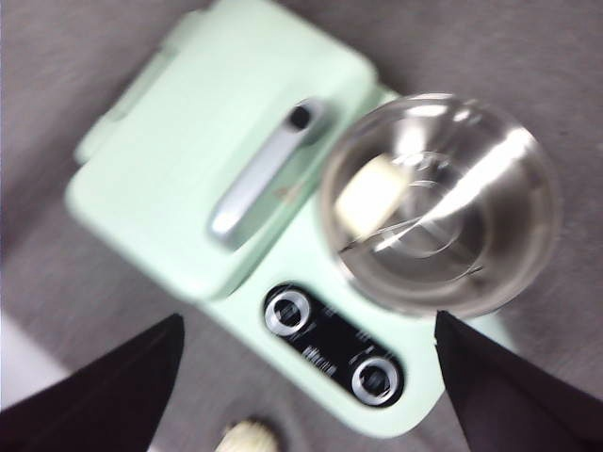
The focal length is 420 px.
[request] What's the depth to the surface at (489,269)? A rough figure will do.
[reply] 29 cm
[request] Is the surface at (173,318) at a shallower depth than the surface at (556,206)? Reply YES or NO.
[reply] YES
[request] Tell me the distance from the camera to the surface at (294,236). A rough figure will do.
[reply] 37 cm
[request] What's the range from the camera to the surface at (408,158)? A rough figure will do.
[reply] 33 cm
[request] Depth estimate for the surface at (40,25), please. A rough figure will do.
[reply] 49 cm
